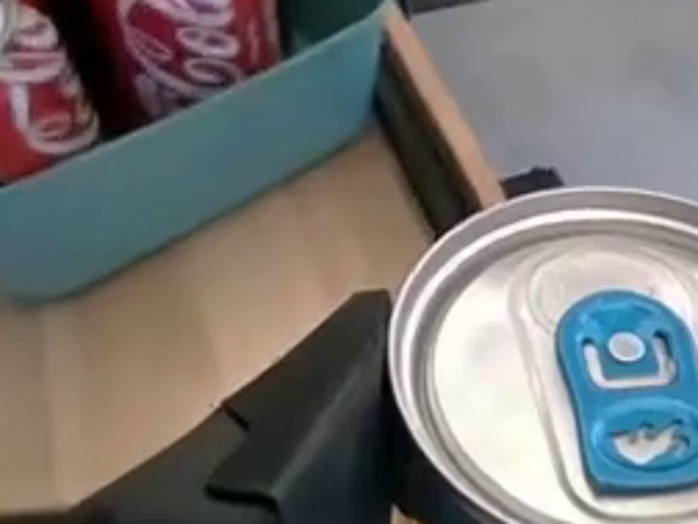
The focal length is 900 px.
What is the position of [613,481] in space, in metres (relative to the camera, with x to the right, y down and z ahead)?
(0.025, 0.020, 0.082)

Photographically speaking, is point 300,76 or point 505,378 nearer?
point 505,378

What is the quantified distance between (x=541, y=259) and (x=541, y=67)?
1.72 metres

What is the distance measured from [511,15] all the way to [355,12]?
152.3 cm

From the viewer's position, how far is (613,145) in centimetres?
159.3

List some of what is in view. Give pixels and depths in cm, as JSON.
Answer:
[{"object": "upright silver aluminium can", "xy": [621, 425], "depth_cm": 8.7}]

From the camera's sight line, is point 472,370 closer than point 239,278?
Yes

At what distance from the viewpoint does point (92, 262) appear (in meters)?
0.38

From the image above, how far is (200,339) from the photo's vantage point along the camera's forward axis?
377 millimetres

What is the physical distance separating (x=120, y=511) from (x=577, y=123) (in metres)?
1.66

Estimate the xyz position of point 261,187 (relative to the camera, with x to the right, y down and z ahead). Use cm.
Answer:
(-3.6, -3.3, 41.2)

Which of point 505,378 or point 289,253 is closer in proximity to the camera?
point 505,378

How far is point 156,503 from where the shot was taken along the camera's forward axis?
0.07 meters

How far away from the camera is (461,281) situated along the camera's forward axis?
0.10 metres

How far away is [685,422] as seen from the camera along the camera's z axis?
86 millimetres

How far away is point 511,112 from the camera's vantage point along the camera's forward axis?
166.3 cm

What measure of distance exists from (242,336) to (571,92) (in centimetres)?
143.7

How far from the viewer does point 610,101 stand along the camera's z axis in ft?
5.48
